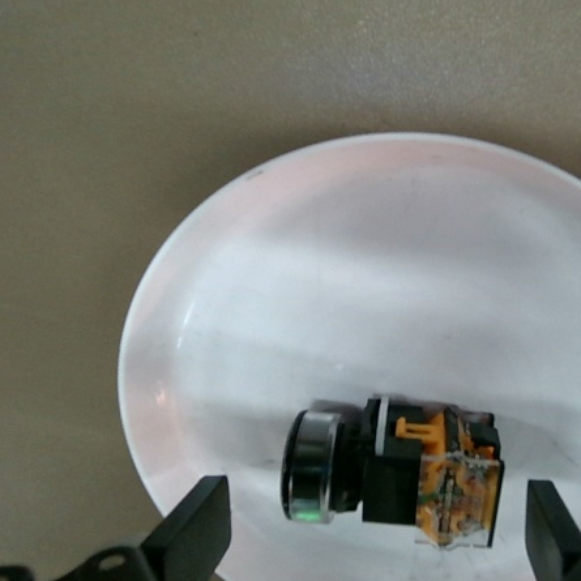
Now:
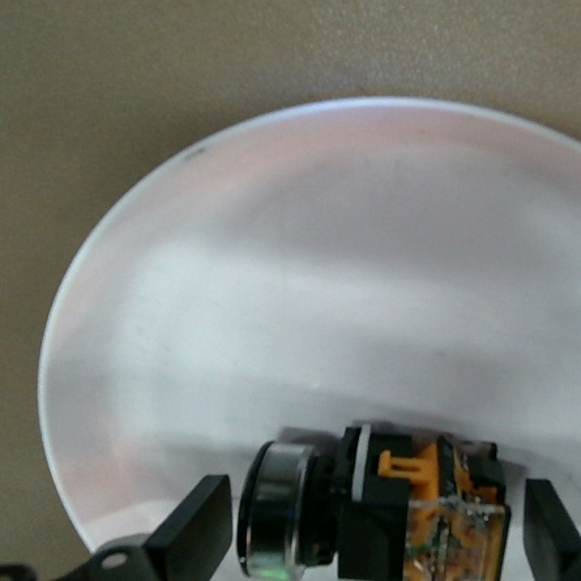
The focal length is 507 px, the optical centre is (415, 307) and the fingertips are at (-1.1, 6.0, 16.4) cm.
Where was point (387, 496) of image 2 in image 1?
[404, 452]
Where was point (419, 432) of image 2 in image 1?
[429, 404]
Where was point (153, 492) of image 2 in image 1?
[202, 453]
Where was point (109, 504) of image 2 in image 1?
[167, 462]
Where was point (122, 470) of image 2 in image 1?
[178, 434]
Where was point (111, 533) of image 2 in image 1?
[169, 485]
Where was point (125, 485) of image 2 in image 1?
[181, 446]
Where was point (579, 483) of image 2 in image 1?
[563, 449]
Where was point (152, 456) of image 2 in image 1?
[203, 423]
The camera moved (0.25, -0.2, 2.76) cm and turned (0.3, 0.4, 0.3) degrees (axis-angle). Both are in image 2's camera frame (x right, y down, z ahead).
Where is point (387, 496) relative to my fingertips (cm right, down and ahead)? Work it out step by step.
Match in image 1: (404, 452)
Lens distortion: small
With the camera's turn undone = (404, 452) rotated by (-0.3, -0.4, -0.3) degrees = (401, 455)
Disparity in y = 455 - 496 = -41 px
Pixels from centre = 455 - 307 = 148 px
Depth = (focal length * move down - pixels from centre * move ahead) / disparity = (507 * (-0.2) - 148 * 2.76) / (-41) = (-101.4 - 408.48) / (-41) = -509.88 / (-41) = 12.4 cm
Right of the camera = (x - centre x) * depth / focal length = (387 - 415) * 12.4 / 507 = -0.7 cm
Down from the camera = (y - centre y) * depth / focal length = (496 - 307) * 12.4 / 507 = 4.6 cm
Offset = (right, down, depth) - fingertips = (-0.7, 4.6, 12.4) - (-1.1, 6.0, 16.4) = (0.4, -1.4, -4.0) cm
Would the fingertips close on that exact spot? maybe
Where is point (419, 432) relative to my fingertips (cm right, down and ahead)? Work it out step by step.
Match in image 1: (429, 404)
Lens distortion: small
With the camera's turn undone = (429, 404) rotated by (-0.3, -0.4, -0.3) degrees = (426, 407)
Disparity in y = 407 - 432 = -25 px
Pixels from centre = 407 - 307 = 100 px
Depth = (focal length * move down - pixels from centre * move ahead) / disparity = (507 * (-0.2) - 100 * 2.76) / (-25) = (-101.4 - 276) / (-25) = -377.4 / (-25) = 15.1 cm
Right of the camera = (x - centre x) * depth / focal length = (419 - 415) * 15.1 / 507 = 0.1 cm
Down from the camera = (y - centre y) * depth / focal length = (432 - 307) * 15.1 / 507 = 3.7 cm
Offset = (right, down, depth) - fingertips = (0.1, 3.7, 15.1) - (-1.1, 6.0, 16.4) = (1.2, -2.3, -1.3) cm
Would the fingertips close on that exact spot? no
